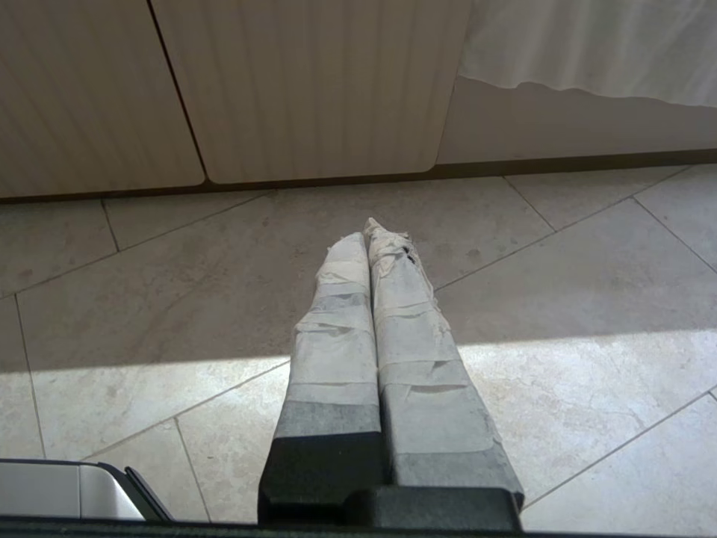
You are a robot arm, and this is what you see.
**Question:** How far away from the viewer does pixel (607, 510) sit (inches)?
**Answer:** 25.6

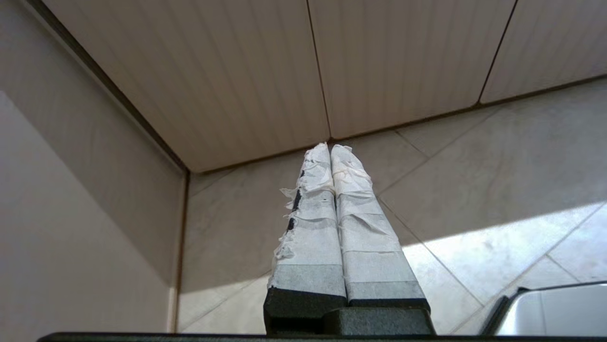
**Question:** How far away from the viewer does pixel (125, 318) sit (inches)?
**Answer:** 22.4

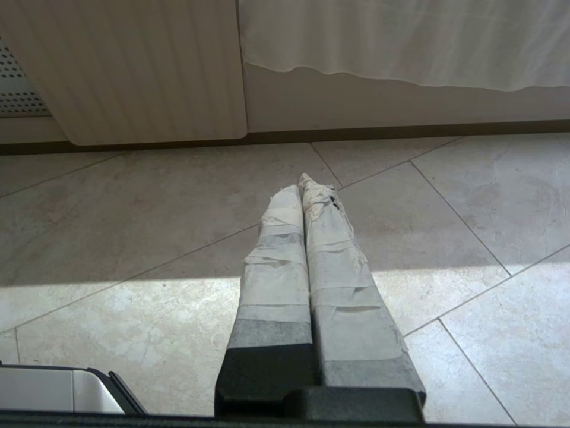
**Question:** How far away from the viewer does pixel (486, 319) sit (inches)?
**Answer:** 28.5

